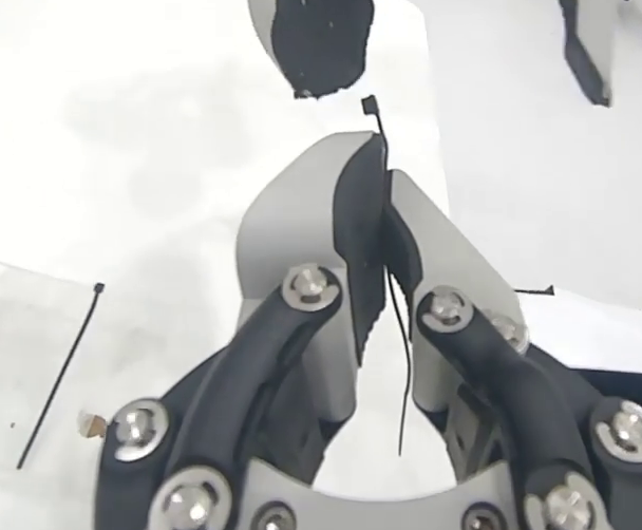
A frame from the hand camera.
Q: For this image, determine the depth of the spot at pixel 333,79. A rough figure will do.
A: Approximately 15 centimetres.
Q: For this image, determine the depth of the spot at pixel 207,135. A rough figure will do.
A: Approximately 42 centimetres.
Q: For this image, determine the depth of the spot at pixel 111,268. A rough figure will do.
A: Approximately 34 centimetres.
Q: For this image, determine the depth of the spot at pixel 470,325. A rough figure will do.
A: Approximately 8 centimetres.
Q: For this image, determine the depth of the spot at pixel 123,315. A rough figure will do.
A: Approximately 33 centimetres.
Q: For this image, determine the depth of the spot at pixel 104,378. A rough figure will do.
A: Approximately 31 centimetres.
